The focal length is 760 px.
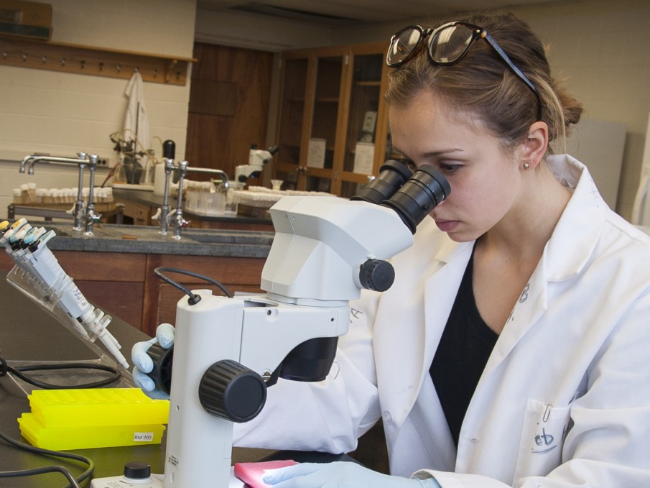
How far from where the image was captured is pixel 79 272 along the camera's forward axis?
294cm

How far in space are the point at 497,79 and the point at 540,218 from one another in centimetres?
27

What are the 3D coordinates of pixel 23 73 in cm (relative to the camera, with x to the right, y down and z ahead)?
(-242, -136, 610)

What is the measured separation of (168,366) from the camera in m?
0.94

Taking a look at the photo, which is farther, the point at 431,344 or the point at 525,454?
the point at 431,344

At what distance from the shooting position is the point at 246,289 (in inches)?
130

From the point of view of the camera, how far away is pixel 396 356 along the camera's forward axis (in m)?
1.42

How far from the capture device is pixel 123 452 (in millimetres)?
1094

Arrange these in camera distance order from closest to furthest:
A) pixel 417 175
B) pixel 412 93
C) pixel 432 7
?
pixel 417 175 → pixel 412 93 → pixel 432 7

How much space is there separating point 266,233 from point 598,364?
2551 millimetres

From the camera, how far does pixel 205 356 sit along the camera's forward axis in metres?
0.83

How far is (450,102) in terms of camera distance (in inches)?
48.4

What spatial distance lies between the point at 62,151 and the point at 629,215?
440 centimetres

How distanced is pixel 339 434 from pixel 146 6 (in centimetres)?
579

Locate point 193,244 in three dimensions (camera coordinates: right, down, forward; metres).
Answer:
(-0.55, 0.00, 3.17)

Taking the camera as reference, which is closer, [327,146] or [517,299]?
[517,299]

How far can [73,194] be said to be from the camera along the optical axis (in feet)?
14.8

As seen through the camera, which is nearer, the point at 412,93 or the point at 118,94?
the point at 412,93

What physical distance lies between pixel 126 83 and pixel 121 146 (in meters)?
0.75

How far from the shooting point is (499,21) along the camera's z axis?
1.34 meters

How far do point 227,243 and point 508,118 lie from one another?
2.22 meters

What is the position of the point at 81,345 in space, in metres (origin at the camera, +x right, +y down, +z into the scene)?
(-0.51, 0.21, 1.60)

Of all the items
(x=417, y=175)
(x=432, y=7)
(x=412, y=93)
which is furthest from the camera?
(x=432, y=7)
